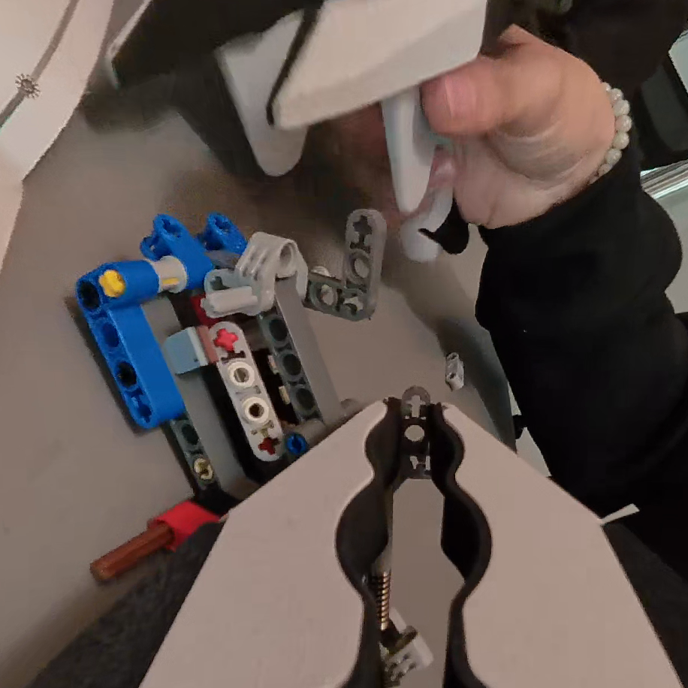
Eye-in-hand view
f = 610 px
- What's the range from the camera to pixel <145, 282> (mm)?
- 130 mm
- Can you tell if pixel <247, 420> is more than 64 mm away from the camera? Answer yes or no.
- Yes
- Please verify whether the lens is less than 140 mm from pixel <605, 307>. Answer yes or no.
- No
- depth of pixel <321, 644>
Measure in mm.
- 71 mm
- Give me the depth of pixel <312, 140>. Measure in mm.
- 293 mm
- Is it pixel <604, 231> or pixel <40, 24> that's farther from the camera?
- Pixel <604, 231>
